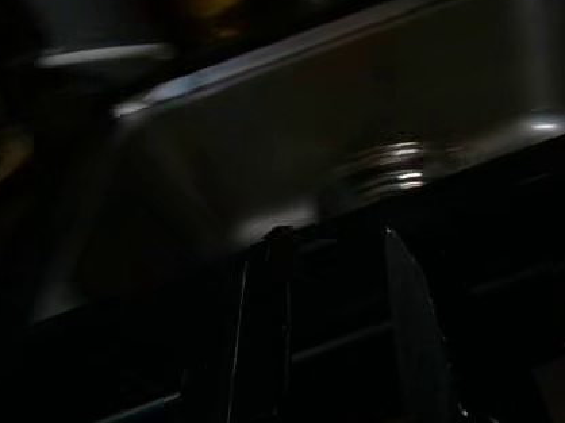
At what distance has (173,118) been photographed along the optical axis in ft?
1.88

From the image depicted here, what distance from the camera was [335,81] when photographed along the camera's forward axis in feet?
1.92

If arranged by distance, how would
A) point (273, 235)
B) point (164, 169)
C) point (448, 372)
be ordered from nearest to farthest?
point (448, 372)
point (273, 235)
point (164, 169)

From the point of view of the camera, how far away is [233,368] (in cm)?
7.7

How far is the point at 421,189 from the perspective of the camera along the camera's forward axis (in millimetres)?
197

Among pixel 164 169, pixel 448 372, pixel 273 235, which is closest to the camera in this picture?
pixel 448 372

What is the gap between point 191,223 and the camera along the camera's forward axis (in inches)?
23.04

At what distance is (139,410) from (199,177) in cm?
44.1

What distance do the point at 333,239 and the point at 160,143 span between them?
1.324 feet

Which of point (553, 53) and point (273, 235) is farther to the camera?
point (553, 53)

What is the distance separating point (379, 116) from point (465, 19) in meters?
0.14

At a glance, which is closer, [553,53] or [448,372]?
[448,372]

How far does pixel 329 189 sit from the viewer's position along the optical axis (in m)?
0.59

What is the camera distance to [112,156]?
1.641 feet

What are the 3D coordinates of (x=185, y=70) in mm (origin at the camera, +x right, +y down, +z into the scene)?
(-106, -155, 592)

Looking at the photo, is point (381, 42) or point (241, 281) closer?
point (241, 281)

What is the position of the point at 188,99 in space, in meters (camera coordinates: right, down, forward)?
(-0.100, -0.121, 0.578)

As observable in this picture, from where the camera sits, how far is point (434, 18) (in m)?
0.56

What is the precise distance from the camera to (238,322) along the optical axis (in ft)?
0.28

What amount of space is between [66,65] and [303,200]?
11.64 inches

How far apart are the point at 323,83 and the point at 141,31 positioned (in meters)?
0.20

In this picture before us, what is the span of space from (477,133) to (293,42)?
9.28 inches

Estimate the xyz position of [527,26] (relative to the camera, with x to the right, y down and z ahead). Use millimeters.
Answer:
(259, -195, 555)
